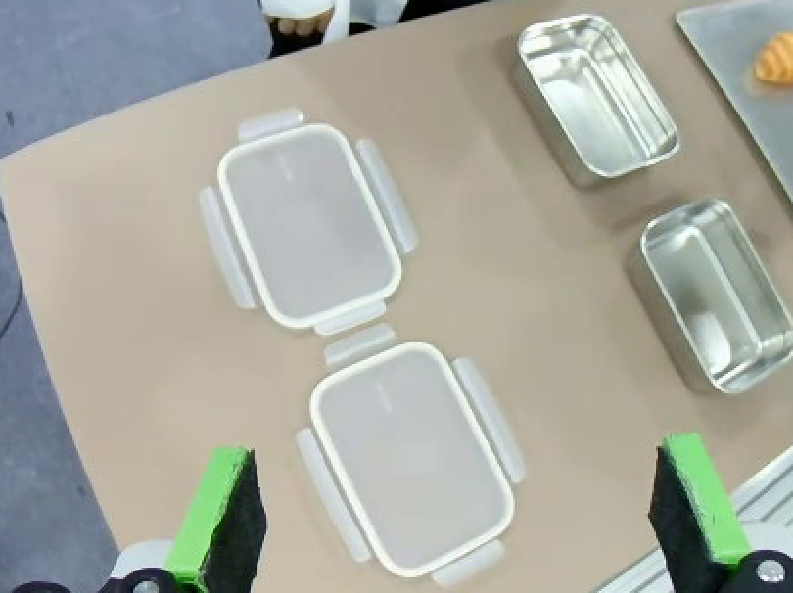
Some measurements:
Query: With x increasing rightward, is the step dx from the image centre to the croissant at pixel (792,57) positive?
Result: yes
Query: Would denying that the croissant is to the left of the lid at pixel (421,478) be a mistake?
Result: no
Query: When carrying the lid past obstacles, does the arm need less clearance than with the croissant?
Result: no
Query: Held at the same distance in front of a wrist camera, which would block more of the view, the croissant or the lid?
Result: the lid
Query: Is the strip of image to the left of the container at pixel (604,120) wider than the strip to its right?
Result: yes
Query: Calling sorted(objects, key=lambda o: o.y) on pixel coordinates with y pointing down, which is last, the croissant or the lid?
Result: the lid
